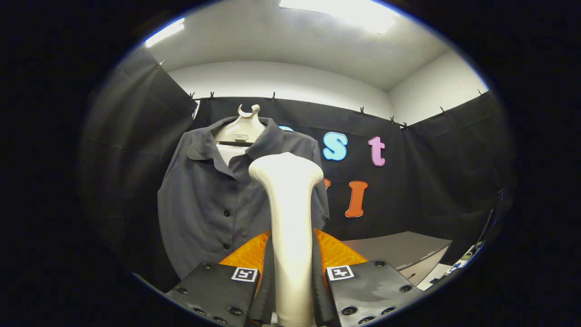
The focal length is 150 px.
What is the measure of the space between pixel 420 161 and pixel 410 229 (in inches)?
28.54

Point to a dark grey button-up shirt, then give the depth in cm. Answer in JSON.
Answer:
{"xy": [206, 204], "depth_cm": 30.1}

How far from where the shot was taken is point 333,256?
0.279ft

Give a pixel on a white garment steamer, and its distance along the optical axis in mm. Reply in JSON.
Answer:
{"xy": [288, 213], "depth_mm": 120}

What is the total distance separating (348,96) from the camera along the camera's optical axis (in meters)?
1.850

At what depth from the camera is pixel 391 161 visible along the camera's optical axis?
1.111 m

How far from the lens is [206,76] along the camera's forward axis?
1.590 meters

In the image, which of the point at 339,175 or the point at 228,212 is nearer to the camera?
the point at 228,212

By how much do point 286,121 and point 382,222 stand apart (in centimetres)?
125.3

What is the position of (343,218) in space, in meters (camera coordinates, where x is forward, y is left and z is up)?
(1.003, -0.366, -0.417)

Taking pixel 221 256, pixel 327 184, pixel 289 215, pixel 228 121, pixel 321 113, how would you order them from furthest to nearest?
1. pixel 321 113
2. pixel 327 184
3. pixel 228 121
4. pixel 221 256
5. pixel 289 215

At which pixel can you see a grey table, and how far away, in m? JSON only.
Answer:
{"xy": [399, 250], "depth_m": 0.374}

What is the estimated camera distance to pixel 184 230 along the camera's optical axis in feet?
0.871

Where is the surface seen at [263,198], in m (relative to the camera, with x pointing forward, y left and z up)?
(0.322, 0.069, -0.075)

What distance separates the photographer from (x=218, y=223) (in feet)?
0.956

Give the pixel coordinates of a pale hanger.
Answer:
(240, 129)

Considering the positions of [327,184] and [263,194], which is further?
[327,184]

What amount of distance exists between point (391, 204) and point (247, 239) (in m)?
1.222

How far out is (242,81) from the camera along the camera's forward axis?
1654mm

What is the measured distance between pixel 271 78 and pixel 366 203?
2.112 meters

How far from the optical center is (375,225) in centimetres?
101.2
